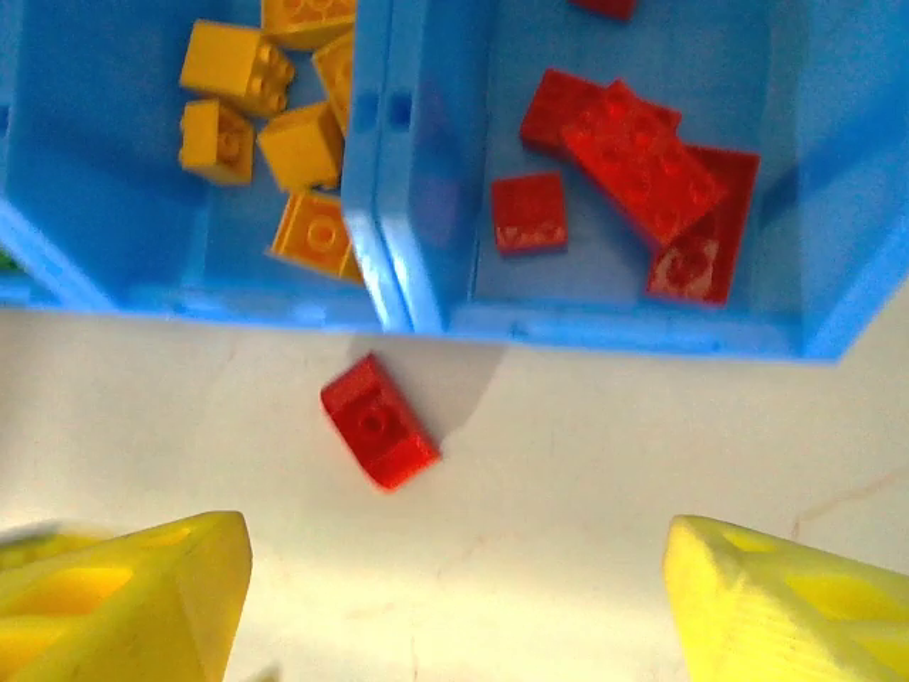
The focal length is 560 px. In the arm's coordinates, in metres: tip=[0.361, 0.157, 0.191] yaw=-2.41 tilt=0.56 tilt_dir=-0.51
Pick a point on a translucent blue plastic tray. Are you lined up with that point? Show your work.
Translucent blue plastic tray: at (797, 81)
Going straight down, the gripper lands at: (531, 434)
Error right in the image ≈ 0.104 m
Error up in the image ≈ 0.139 m
Image right, in the arm's axes = (cos(yaw), sin(yaw)) = (cos(-2.41), sin(-2.41)) = (-0.744, -0.668)
Image up, in the arm's axes = (-sin(yaw), cos(yaw)) = (0.668, -0.744)
Move = error right × image right + error up × image up = 0.104 × (-0.744, -0.668) + 0.139 × (0.668, -0.744) = (0.015, -0.173) m
Target = tip + move = (0.361, 0.157) + (0.015, -0.173) = (0.376, -0.016) m
Distance to move = √(0.015² + (-0.173)²) = 0.174 m
Lined up (within 0.02 m)? 0.174 ≥ 0.02, so no
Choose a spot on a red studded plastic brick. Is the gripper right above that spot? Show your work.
Red studded plastic brick: at (379, 429)
Going straight down, the gripper lands at: (531, 434)
Error right in the image ≈ -0.070 m
Error up in the image ≈ 0.002 m
Image right, in the arm's axes = (cos(yaw), sin(yaw)) = (cos(-2.41), sin(-2.41)) = (-0.744, -0.668)
Image up, in the arm's axes = (-sin(yaw), cos(yaw)) = (0.668, -0.744)
Move = error right × image right + error up × image up = -0.070 × (-0.744, -0.668) + 0.002 × (0.668, -0.744) = (0.053, 0.045) m
Target = tip + move = (0.361, 0.157) + (0.053, 0.045) = (0.414, 0.202) m
Distance to move = √(0.053² + 0.045²) = 0.070 m
Lined up (within 0.02 m)? 0.070 ≥ 0.02, so no
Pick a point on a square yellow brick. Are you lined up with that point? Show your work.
Square yellow brick: at (232, 64)
Going straight down, the gripper lands at: (531, 434)
Error right in the image ≈ -0.141 m
Error up in the image ≈ 0.178 m
Image right, in the arm's axes = (cos(yaw), sin(yaw)) = (cos(-2.41), sin(-2.41)) = (-0.744, -0.668)
Image up, in the arm's axes = (-sin(yaw), cos(yaw)) = (0.668, -0.744)
Move = error right × image right + error up × image up = -0.141 × (-0.744, -0.668) + 0.178 × (0.668, -0.744) = (0.224, -0.038) m
Target = tip + move = (0.361, 0.157) + (0.224, -0.038) = (0.585, 0.119) m
Distance to move = √(0.224² + (-0.038)²) = 0.227 m
Lined up (within 0.02 m)? 0.227 ≥ 0.02, so no
